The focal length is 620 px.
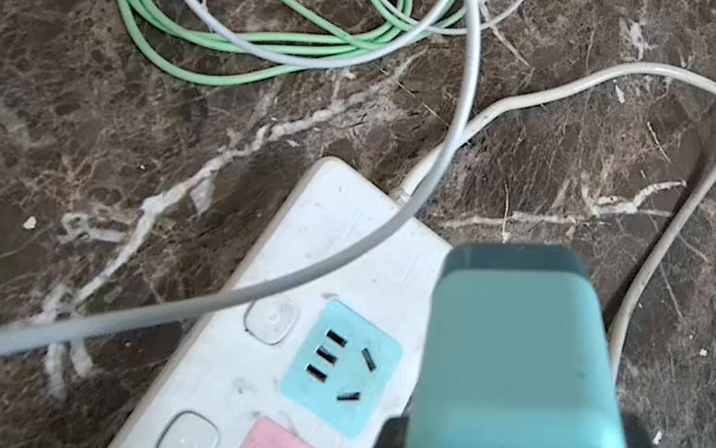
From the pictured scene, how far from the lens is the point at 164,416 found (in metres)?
0.23

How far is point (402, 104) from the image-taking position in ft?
1.01

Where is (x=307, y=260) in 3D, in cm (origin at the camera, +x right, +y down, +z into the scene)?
(-1.6, 1.1, 24.9)

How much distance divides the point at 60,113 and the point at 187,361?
104 mm

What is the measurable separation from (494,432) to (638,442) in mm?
27

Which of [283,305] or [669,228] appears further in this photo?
[669,228]

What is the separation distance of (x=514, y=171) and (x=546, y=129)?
34 millimetres

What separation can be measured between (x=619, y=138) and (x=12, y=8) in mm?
298

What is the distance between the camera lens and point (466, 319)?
0.09 m

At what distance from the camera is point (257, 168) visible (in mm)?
281

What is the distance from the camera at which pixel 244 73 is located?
0.929ft

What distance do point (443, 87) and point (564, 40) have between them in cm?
9.3

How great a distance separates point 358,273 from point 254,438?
60mm

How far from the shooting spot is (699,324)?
1.109ft

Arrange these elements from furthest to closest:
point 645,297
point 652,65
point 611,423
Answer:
1. point 652,65
2. point 645,297
3. point 611,423

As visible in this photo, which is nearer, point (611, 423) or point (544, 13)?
point (611, 423)

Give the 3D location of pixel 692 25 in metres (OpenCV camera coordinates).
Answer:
(0.238, -0.130, 0.389)

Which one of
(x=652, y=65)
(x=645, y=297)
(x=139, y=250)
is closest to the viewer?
(x=139, y=250)

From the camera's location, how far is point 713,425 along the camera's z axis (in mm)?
327

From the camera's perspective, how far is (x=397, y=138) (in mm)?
304

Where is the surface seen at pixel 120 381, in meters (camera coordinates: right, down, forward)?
(-0.078, 0.048, 0.255)

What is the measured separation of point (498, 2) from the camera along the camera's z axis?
33.8cm

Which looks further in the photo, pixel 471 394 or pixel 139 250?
pixel 139 250
